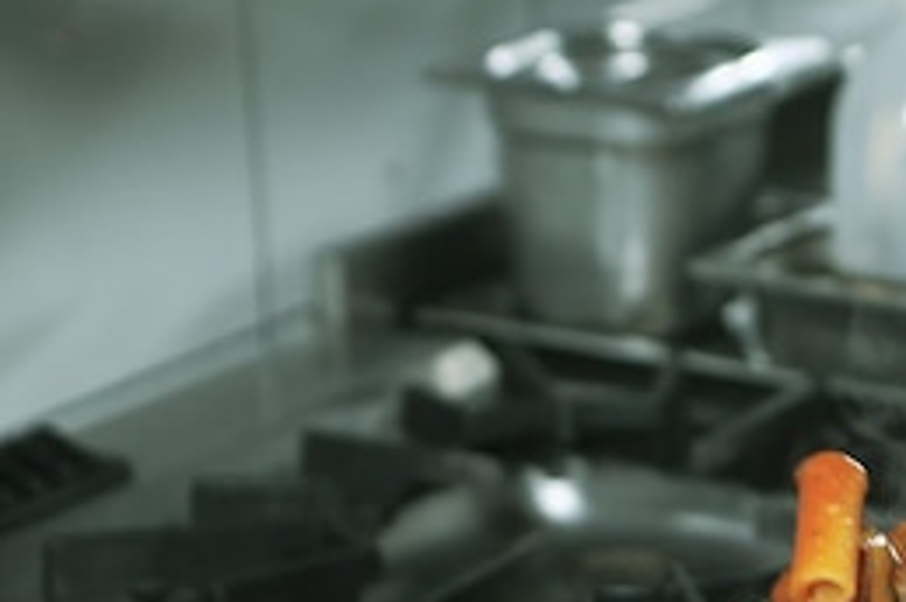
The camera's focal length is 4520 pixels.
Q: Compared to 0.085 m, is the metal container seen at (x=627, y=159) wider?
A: yes
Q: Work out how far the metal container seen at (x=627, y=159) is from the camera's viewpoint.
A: 2.1 m
